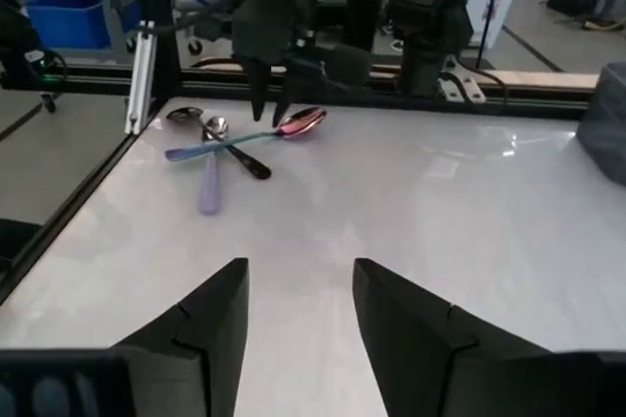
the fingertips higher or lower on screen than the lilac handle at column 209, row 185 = Lower.
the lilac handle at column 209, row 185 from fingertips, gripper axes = Left: 73 mm, then down: 58 mm, then forward: 286 mm.
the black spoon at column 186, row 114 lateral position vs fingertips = Left: 120 mm.
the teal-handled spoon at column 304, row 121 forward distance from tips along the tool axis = 391 mm.
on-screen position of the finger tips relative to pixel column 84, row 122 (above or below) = Below.
